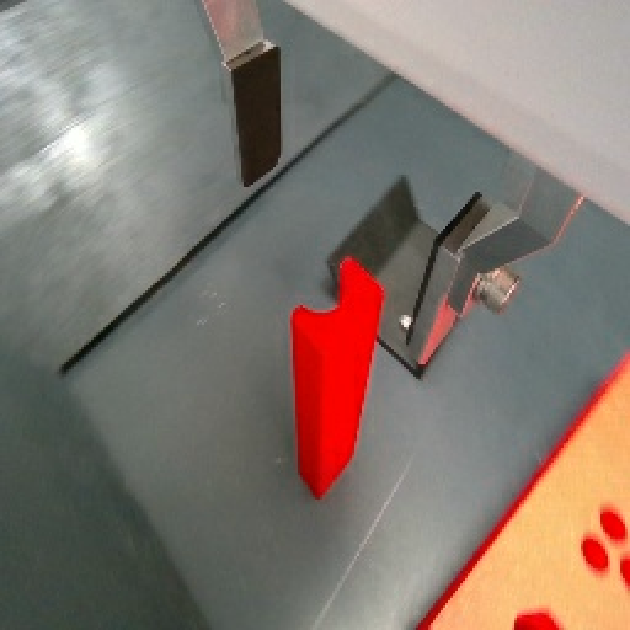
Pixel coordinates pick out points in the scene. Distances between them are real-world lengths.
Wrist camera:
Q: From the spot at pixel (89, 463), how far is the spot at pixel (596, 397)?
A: about 37.3 cm
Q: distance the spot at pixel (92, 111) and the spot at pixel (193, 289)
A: about 14.4 cm
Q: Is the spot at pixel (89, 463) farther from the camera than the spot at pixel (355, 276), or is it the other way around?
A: the spot at pixel (89, 463)
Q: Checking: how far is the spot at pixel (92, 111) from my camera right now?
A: about 33.5 cm
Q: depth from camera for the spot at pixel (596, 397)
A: about 28.5 cm
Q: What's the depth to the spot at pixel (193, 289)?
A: about 36.9 cm
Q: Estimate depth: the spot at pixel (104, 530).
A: about 24.2 cm
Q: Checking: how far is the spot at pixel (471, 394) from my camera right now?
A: about 32.0 cm
